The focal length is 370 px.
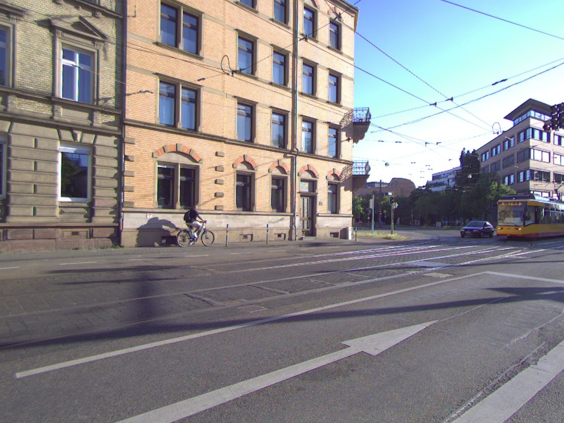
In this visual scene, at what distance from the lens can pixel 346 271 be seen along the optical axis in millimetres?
9480

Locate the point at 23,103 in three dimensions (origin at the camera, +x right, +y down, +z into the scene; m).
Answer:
(-8.99, -3.62, 12.93)

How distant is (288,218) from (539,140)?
64940 mm

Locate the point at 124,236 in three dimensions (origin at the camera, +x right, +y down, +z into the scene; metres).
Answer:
(-6.40, 0.99, 14.96)

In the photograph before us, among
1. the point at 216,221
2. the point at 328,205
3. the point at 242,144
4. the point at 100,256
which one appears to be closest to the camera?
the point at 100,256

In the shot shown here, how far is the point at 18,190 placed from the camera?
505 inches

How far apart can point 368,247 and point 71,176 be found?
15597 millimetres

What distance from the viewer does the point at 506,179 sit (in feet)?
236

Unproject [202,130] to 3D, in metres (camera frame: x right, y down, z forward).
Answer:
(-3.75, -3.70, 17.46)

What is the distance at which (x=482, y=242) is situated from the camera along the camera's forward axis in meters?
20.6

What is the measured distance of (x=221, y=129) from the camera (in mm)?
18157

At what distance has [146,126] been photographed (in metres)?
15.6

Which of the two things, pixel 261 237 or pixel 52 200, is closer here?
pixel 52 200

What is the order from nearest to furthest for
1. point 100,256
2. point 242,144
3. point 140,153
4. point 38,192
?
point 100,256, point 38,192, point 140,153, point 242,144

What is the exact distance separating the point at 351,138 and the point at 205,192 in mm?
12173

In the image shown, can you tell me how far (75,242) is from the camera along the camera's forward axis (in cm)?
1389

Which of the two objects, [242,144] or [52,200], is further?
[242,144]

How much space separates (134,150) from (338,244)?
10342 mm

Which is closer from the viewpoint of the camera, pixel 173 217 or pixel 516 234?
pixel 173 217

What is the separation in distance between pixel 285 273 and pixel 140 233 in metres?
8.66

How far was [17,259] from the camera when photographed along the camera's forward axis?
1139 centimetres

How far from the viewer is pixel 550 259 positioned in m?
12.6

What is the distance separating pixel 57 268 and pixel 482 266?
38.4 ft
